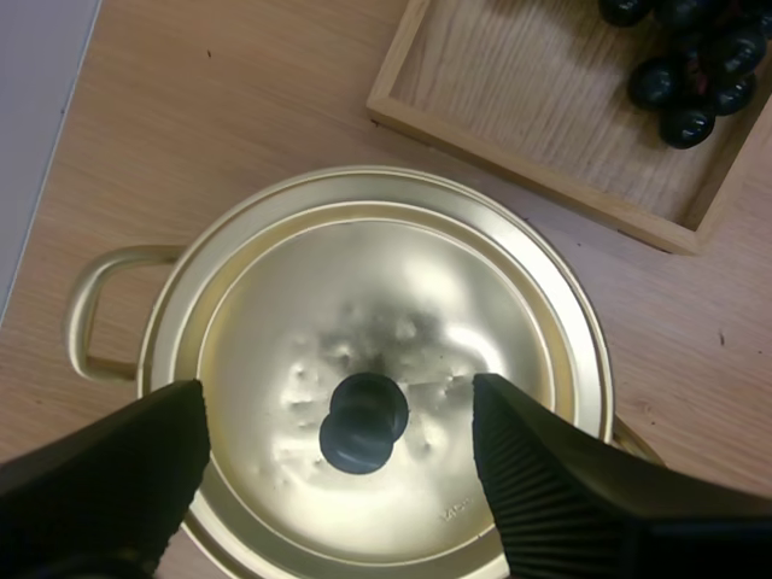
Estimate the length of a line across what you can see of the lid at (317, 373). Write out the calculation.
Physical size ≈ 16.7 cm
Endpoints: (140, 373), (609, 373)
Size in the image = 609 - 140 = 469 px
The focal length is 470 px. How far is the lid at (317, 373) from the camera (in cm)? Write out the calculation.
Depth = focal length · physical size / size in the image = 470 · 16.7 / 469 = 16.7 cm
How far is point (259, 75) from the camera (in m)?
0.228
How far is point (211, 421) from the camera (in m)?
0.177
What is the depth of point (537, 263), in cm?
16.0
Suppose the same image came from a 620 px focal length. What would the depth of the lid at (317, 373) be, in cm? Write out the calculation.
Depth = focal length · physical size / size in the image = 620 · 16.7 / 469 = 22.1 cm
